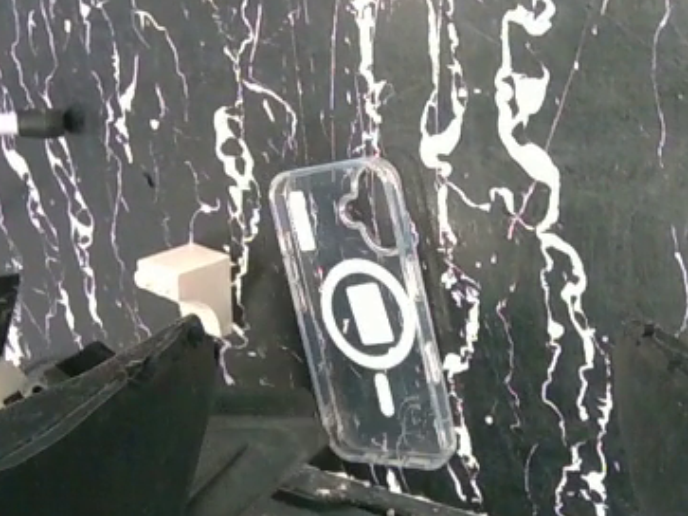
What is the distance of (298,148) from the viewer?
369mm

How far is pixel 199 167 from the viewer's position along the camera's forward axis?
41.9cm

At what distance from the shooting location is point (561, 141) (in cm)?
28.2

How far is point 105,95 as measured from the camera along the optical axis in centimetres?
45.5

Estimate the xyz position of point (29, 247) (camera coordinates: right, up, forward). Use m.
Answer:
(-0.224, 0.008, 0.556)

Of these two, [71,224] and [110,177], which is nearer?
[110,177]

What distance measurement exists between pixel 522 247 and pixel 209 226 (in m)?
0.192

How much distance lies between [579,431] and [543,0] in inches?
6.99

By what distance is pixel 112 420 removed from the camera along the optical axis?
0.104 meters

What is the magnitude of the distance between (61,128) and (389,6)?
0.258m

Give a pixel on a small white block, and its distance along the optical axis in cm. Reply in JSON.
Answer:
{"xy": [182, 281], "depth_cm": 39.9}

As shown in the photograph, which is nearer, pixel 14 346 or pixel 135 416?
pixel 135 416

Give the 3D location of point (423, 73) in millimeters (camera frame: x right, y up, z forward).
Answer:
(34, 79, 313)

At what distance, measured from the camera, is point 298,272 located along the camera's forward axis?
391 millimetres

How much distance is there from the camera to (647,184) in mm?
265

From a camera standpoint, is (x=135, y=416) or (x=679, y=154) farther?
(x=679, y=154)

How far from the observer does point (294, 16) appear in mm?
349

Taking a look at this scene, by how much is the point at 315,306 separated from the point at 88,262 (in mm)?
199
